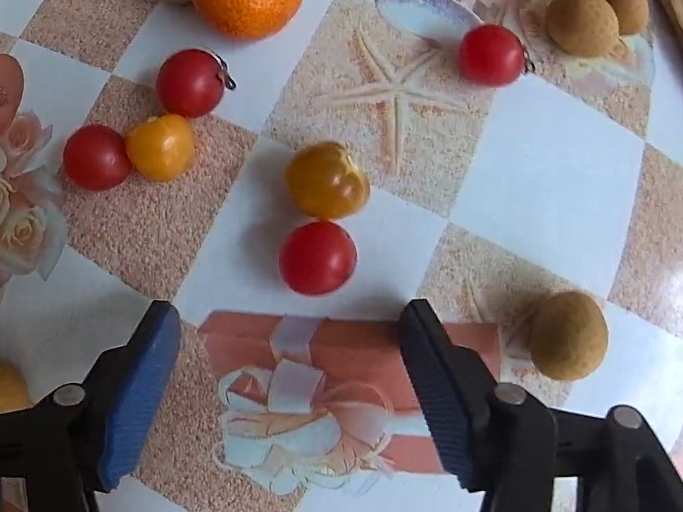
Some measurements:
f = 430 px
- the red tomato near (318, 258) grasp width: 22 mm
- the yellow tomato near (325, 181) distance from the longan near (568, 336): 81 mm
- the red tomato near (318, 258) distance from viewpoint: 113 mm
